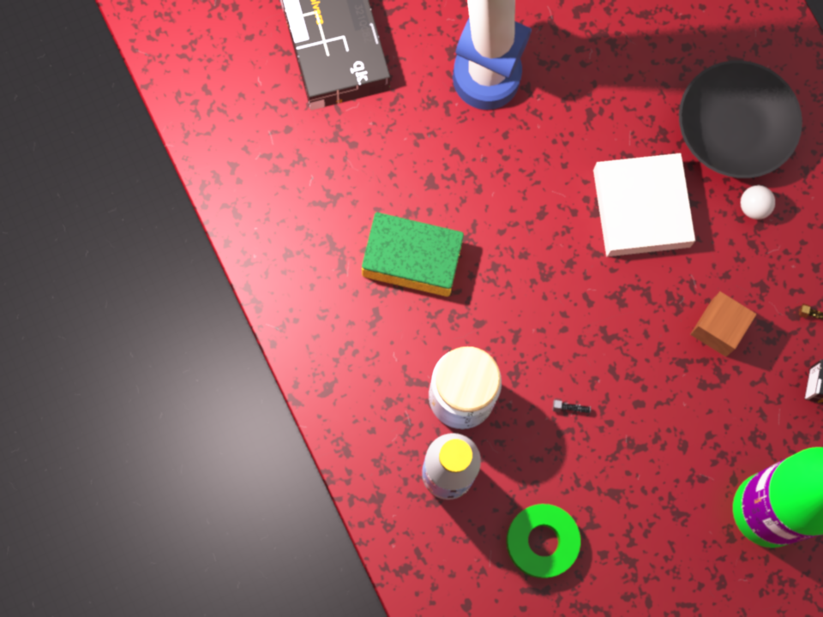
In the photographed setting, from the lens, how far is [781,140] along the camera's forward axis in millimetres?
1699

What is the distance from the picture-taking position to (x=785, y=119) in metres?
1.703

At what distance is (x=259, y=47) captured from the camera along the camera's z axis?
1.722m

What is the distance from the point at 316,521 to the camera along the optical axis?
2.281 m

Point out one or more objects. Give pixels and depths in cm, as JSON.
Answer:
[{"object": "bolt", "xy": [569, 406], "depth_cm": 163.8}, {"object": "sponge", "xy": [411, 254], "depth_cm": 163.6}]

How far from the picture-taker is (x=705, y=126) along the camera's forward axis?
1712 mm

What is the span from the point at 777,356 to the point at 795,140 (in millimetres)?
226

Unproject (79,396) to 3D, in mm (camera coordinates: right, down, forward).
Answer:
(-474, 125, 2311)

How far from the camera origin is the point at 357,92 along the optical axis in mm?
1694

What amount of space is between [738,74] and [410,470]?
54.3 cm

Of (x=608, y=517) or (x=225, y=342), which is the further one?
(x=225, y=342)

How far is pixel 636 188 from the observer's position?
1670mm

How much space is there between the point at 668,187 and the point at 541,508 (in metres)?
0.358

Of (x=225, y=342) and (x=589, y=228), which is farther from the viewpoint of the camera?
(x=225, y=342)

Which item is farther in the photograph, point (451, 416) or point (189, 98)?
point (189, 98)

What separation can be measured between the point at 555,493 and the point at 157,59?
618mm

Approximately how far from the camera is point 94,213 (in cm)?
237.0

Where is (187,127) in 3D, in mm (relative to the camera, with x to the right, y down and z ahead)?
(-236, -190, 1700)
